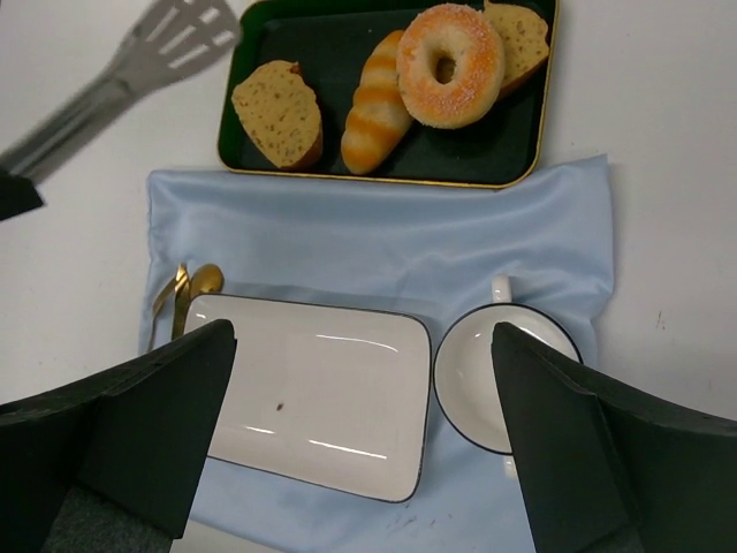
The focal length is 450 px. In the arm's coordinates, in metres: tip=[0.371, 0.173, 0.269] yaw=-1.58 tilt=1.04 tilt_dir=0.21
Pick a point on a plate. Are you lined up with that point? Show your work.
Plate: at (328, 392)
Spot straight below the gripper: (469, 330)
Error right in the picture: about -0.133 m
Error up in the picture: about -0.055 m
Picture right, in the arm's axes = (cos(yaw), sin(yaw)) = (cos(-1.58), sin(-1.58)) = (-0.009, -1.000)
Picture up, in the arm's axes = (-sin(yaw), cos(yaw)) = (1.000, -0.009)
Move = error right * picture right + error up * picture up = -0.133 * (-0.009, -1.000) + (-0.055) * (1.000, -0.009) = (-0.054, 0.133) m
New position = tip + move = (0.371, 0.173) + (-0.054, 0.133) = (0.317, 0.306) m
Distance to move = sqrt((-0.054)^2 + 0.133^2) = 0.144 m
Lined up (within 0.02 m)? 0.144 >= 0.02, so no
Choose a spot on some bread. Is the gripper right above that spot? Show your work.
Bread: at (278, 110)
Spot straight below the gripper: (469, 330)
Error right in the picture: about -0.179 m
Error up in the picture: about 0.210 m
Picture right, in the arm's axes = (cos(yaw), sin(yaw)) = (cos(-1.58), sin(-1.58)) = (-0.009, -1.000)
Picture up, in the arm's axes = (-sin(yaw), cos(yaw)) = (1.000, -0.009)
Move = error right * picture right + error up * picture up = -0.179 * (-0.009, -1.000) + 0.210 * (1.000, -0.009) = (0.212, 0.177) m
New position = tip + move = (0.371, 0.173) + (0.212, 0.177) = (0.583, 0.350) m
Distance to move = sqrt(0.212^2 + 0.177^2) = 0.276 m
Lined up (within 0.02 m)? 0.276 >= 0.02, so no
